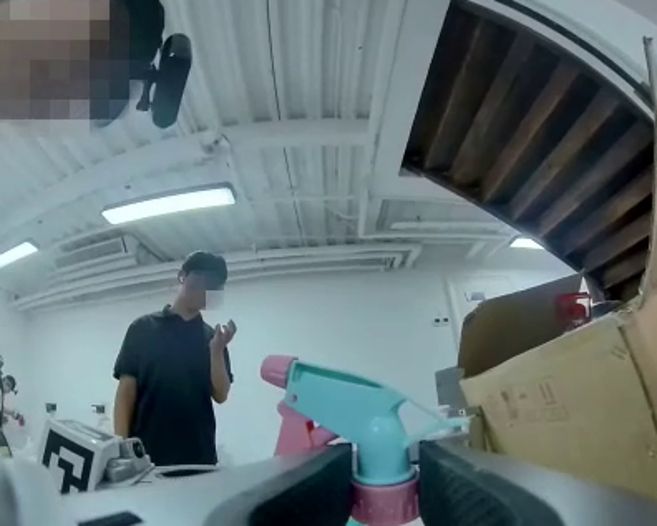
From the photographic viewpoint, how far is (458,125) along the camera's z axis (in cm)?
154.2

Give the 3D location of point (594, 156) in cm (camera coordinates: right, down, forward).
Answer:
(158.3, -80.2, 103.7)

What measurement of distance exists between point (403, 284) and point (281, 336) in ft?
5.051

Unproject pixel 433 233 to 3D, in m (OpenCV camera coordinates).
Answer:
(1.085, -0.348, 2.517)

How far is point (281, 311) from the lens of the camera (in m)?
2.830

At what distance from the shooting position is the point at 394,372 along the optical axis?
2.422 meters

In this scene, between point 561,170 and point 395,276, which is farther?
point 395,276

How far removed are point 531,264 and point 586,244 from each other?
1868mm

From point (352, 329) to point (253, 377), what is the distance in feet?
3.922

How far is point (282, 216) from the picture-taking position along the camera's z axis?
106.32 inches

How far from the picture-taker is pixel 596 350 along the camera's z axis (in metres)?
0.169

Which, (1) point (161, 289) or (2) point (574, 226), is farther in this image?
(1) point (161, 289)

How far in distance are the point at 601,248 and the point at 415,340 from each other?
80.18 inches

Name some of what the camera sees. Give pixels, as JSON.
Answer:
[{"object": "dark shirt", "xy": [180, 385]}]

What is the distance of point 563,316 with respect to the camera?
0.549 metres

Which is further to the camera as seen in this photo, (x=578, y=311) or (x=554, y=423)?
(x=578, y=311)

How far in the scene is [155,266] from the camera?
2.731 metres

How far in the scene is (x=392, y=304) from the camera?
9.161ft
